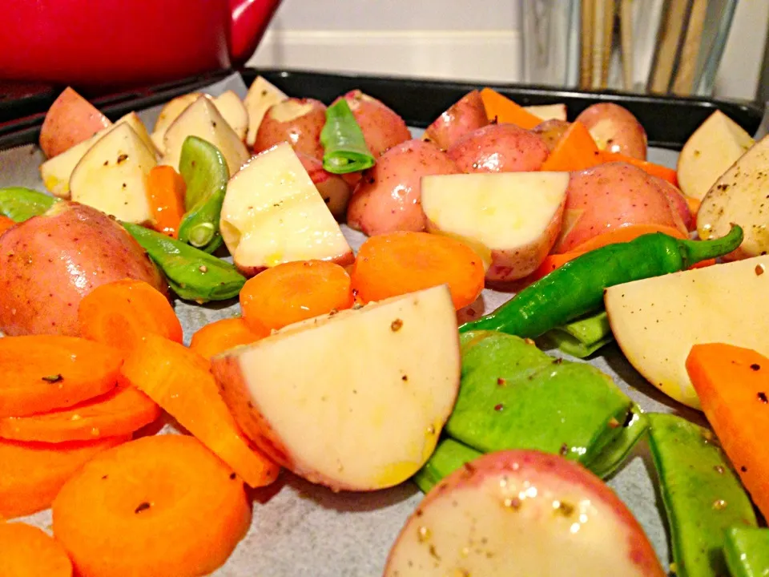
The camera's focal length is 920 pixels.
**I want to know how far the snow pea pod seen at (188, 268) is from the halved red potato seen at (396, 188).
[A] 5.7 in
[B] 2.9 in**
B

**I need to know which of the sliced carrot seen at (196, 404) and the green chili pepper seen at (596, 278) is farther from the camera.
[A] the sliced carrot
[B] the green chili pepper**
B

**Say the depth of the halved red potato seen at (396, 188).
[A] 12.0 in
[B] 7.3 in**
A

**Can you tell how far the snow pea pod seen at (188, 268) is from the camera?
[A] 45.1 in
[B] 22.3 in
[C] 5.5 in
[D] 11.0 in**
D

**What's the 3D distance the sliced carrot seen at (196, 404) to the green chili pepper seen at (596, 278)?
[A] 2.9 in
[B] 1.9 in
[C] 4.5 in
[D] 1.2 in**
C

**how much farther is the spot at (604, 354) compared to the spot at (420, 358)
[A] 1.9 in
[B] 3.0 in**
A

